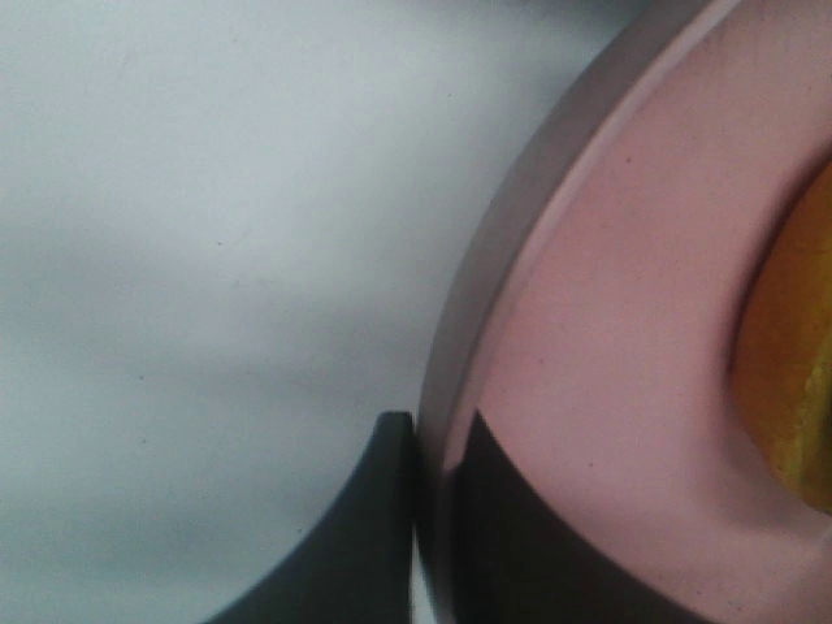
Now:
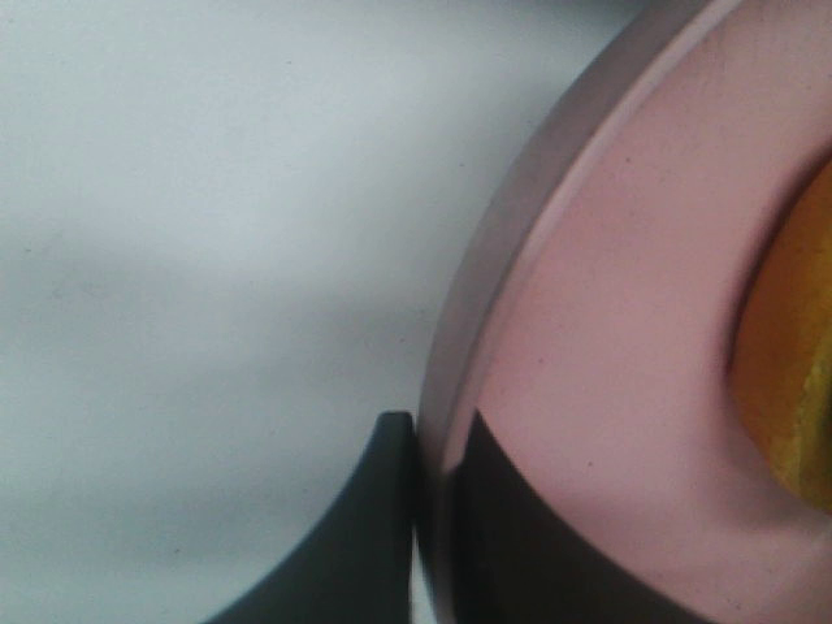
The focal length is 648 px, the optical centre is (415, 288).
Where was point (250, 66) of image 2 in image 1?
[425, 91]
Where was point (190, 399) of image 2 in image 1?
[335, 382]
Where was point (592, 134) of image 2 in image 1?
moved
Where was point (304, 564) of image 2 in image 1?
on the gripper
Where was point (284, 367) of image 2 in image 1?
[413, 362]
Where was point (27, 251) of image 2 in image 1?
[228, 237]
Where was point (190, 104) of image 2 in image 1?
[373, 120]
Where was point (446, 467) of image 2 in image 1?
on the gripper
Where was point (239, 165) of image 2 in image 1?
[403, 177]
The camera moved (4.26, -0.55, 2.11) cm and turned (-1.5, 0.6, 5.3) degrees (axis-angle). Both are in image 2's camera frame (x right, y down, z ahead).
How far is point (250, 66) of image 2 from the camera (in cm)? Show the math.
Match in image 1: (425, 91)
Lens distortion: small
Without the rotation = (425, 91) rotated by (1.5, -0.6, -5.3) degrees = (399, 73)
Parallax in x = 399 - 250 = 149 px
Pixels from centre = 399 - 415 = -16 px
Depth = (focal length * move right - pixels from centre * move ahead) / parallax = (648 * 4.26 - (-16) * 2.11) / 149 = (2760.48 - (-33.76)) / 149 = 2794.24 / 149 = 18.8 cm
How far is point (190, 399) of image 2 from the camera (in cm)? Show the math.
Match in image 1: (335, 382)
Lens distortion: small
Without the rotation = (335, 382) rotated by (1.5, -0.6, -5.3) degrees = (337, 372)
Parallax in x = 337 - 190 = 147 px
Pixels from centre = 337 - 415 = -78 px
Depth = (focal length * move right - pixels from centre * move ahead) / parallax = (648 * 4.26 - (-78) * 2.11) / 147 = (2760.48 - (-164.58)) / 147 = 2925.06 / 147 = 19.9 cm
